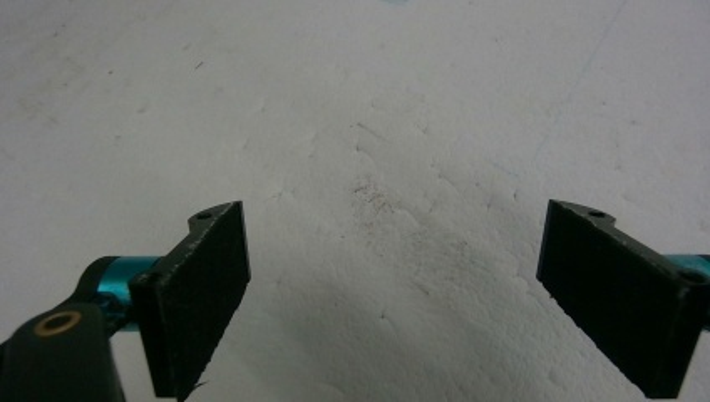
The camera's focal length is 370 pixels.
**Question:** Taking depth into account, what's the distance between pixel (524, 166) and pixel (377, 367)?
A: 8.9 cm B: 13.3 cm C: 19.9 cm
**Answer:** A

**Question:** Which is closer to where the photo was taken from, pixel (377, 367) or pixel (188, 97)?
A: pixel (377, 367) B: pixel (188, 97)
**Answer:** A

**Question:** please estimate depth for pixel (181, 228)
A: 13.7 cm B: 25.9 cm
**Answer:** A

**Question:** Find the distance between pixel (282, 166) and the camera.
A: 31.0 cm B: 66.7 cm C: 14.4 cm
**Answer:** C

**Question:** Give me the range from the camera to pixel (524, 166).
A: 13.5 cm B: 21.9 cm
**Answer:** A

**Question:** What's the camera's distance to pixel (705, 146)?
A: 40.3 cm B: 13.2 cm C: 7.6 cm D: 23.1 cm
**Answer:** B

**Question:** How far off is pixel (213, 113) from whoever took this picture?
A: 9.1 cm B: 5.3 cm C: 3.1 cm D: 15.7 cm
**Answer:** D

